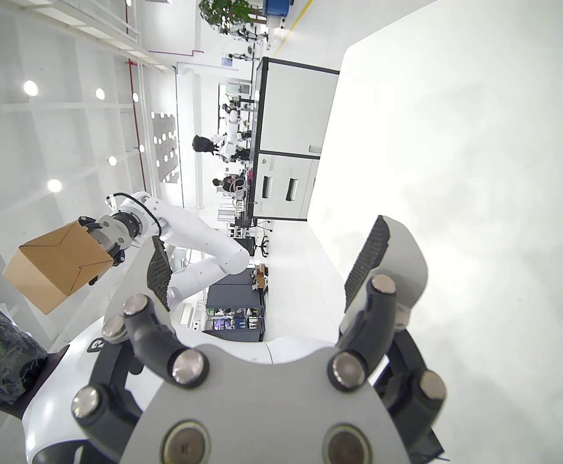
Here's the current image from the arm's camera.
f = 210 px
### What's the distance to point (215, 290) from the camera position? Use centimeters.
Point (215, 290) sits about 448.4 centimeters away.

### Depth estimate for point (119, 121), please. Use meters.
Roughly 5.623 meters.

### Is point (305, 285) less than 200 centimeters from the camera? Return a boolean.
false

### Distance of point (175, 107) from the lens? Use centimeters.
The depth is 642.3 centimeters.

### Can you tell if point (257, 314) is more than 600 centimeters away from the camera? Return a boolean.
false

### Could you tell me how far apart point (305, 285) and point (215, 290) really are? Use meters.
Approximately 2.602 meters.

